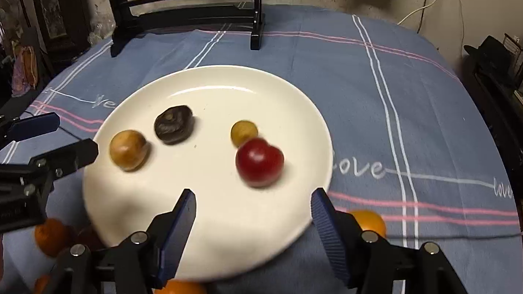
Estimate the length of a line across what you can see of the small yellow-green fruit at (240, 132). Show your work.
Real size ≈ 2.8 cm
Endpoints: (231, 139), (255, 124)
Size in pixels = √((255 - 231)² + (139 - 124)²) = 28 px
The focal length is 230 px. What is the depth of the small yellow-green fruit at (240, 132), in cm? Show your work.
Depth = focal length · real size / size in pixels = 230 · 2.8 / 28 = 23.0 cm
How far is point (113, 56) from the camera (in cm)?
42.8
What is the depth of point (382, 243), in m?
0.066
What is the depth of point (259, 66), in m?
0.355
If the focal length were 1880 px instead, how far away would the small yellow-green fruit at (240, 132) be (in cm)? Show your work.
Depth = focal length · real size / size in pixels = 1880 · 2.8 / 28 = 188.0 cm
